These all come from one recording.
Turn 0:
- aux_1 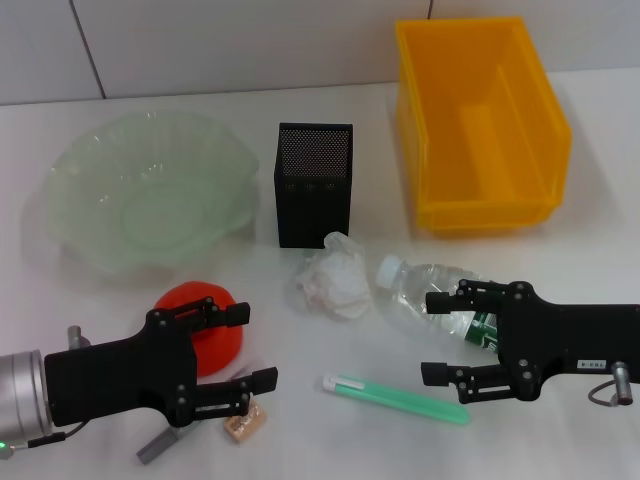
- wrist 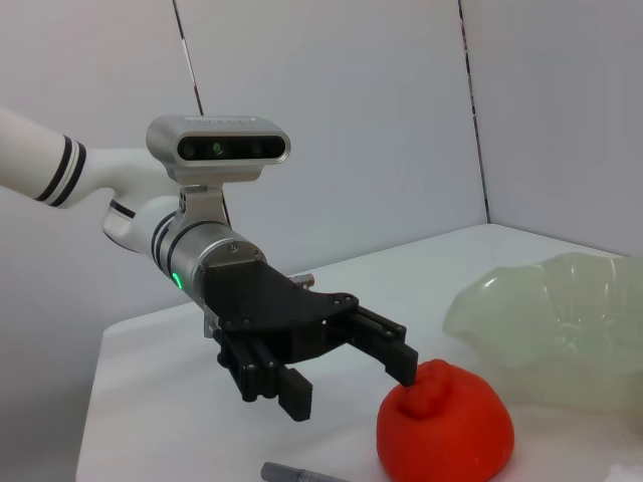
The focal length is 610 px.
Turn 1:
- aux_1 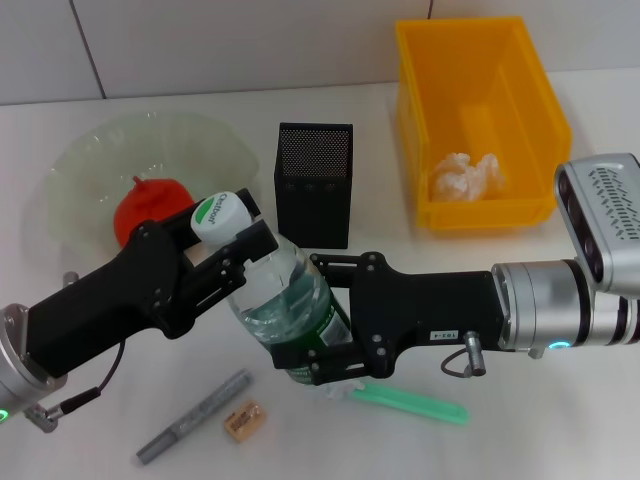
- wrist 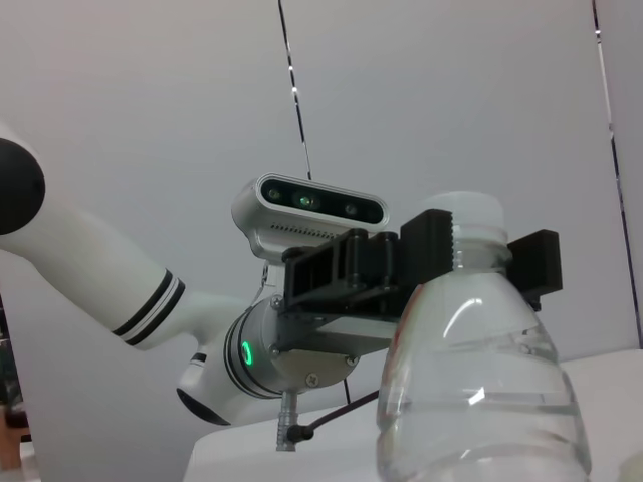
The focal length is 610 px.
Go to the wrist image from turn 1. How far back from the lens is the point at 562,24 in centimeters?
80.3

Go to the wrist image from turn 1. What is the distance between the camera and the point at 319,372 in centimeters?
33.8

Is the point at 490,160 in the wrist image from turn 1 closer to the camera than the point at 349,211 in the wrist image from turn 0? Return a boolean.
True

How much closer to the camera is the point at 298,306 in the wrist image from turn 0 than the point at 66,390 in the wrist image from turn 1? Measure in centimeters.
40.6

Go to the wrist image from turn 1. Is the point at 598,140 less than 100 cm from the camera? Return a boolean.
True

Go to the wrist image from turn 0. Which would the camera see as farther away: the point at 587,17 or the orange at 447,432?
point at 587,17

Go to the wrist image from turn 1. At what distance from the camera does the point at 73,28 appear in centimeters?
75.2

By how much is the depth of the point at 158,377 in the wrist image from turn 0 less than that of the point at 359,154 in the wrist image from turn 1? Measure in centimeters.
17.3

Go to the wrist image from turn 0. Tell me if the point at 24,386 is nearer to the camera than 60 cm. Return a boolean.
False

